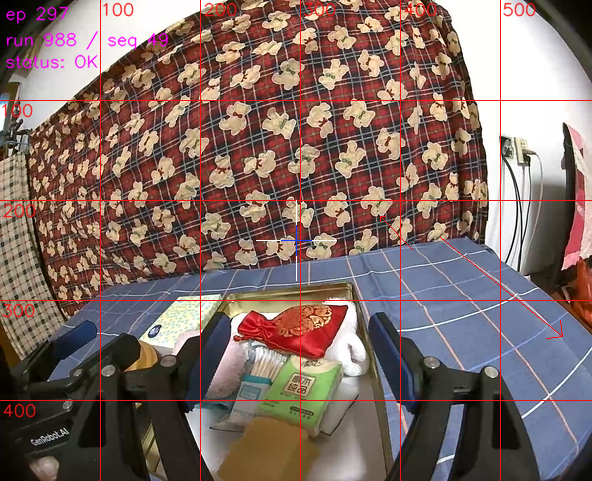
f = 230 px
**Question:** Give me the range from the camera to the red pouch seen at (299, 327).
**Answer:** 7.7 in

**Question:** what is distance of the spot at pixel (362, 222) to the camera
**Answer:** 20.5 in

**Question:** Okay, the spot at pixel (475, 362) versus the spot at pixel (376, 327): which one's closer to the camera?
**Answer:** the spot at pixel (376, 327)

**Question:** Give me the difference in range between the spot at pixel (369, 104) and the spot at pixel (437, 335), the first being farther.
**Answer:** 6.7 in

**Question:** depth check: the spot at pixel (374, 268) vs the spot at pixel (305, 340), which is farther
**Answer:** the spot at pixel (374, 268)

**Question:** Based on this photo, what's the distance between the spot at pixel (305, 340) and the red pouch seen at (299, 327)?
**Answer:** 0.6 in

